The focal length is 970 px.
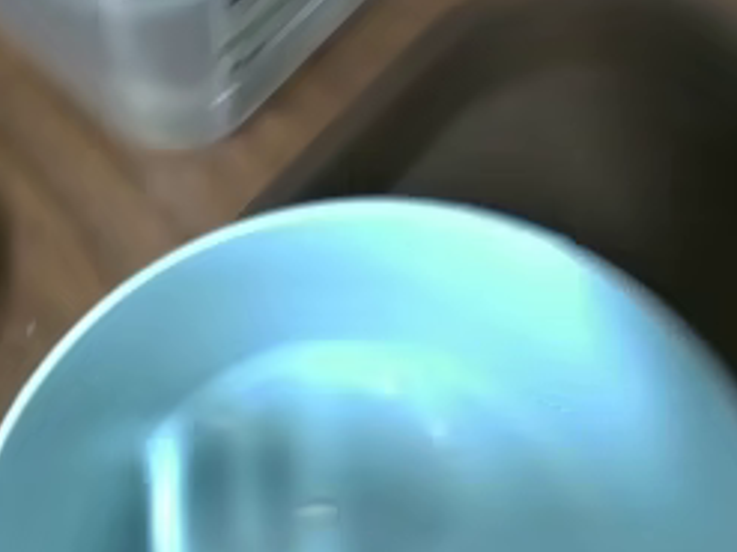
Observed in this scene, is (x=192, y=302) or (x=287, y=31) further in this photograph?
(x=287, y=31)

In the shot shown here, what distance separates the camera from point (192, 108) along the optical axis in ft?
0.585

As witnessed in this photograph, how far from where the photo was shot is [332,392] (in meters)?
0.177

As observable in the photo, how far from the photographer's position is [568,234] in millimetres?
203

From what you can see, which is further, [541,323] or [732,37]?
[732,37]

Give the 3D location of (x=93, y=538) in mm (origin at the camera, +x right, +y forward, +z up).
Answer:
(-45, 154, -43)

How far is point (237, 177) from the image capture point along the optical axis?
0.199 meters

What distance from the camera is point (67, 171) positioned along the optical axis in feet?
0.642

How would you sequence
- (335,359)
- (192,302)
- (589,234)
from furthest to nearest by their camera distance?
(589,234)
(335,359)
(192,302)

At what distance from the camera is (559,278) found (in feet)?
0.502

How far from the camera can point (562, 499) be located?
0.180 metres

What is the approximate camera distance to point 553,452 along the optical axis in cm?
17.9

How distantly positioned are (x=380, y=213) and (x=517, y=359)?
0.131 feet

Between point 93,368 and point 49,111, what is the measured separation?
0.079 meters

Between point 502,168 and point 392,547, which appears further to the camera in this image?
point 502,168

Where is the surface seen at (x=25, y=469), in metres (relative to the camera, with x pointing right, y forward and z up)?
(-0.050, 0.136, -0.028)

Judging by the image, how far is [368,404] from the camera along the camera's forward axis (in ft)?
0.587

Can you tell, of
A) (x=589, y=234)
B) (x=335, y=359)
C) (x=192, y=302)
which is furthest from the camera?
(x=589, y=234)

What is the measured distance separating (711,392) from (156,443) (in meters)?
0.089

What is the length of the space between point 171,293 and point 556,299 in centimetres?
6.0

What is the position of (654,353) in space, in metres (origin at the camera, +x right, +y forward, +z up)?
(0.044, 0.154, -0.012)

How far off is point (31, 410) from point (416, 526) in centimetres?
7.6

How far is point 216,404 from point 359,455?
0.029 m
